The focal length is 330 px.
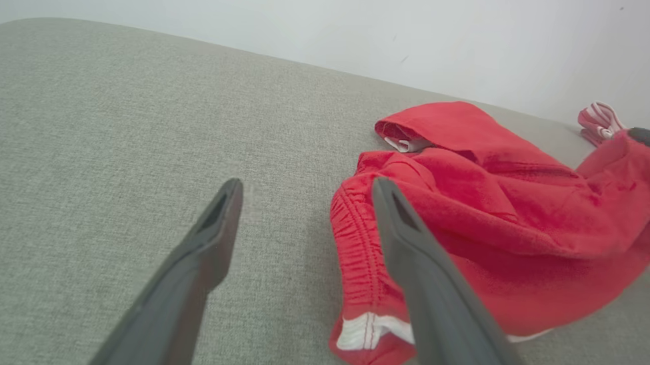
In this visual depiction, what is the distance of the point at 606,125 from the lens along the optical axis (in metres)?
0.51

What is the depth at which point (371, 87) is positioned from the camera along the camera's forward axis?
429mm

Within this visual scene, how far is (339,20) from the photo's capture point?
0.60 m

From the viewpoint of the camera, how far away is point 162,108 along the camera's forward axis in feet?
0.85

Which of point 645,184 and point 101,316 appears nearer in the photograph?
point 101,316

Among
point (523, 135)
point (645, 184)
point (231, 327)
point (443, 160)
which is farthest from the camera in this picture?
point (523, 135)

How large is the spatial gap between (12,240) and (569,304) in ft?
1.03

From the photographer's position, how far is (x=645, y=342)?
227 millimetres

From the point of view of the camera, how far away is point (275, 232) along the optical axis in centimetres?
20.2

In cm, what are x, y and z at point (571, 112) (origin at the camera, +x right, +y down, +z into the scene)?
(57.5, -16.3, 76.8)

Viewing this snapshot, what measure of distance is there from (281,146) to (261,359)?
157mm

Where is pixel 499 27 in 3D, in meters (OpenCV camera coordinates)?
(0.343, -0.306, 0.640)

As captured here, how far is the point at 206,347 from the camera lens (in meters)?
0.15

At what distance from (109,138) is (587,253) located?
1.038ft

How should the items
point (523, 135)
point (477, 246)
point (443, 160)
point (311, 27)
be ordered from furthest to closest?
1. point (311, 27)
2. point (523, 135)
3. point (443, 160)
4. point (477, 246)

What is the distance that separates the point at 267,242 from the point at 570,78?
0.82 meters

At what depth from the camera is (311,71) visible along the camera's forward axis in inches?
16.76

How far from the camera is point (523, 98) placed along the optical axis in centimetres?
73.6

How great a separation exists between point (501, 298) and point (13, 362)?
0.24m

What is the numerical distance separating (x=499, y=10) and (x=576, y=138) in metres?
0.29

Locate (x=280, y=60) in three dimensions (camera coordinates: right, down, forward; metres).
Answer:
(-0.061, -0.167, 0.430)

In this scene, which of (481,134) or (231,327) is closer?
(231,327)
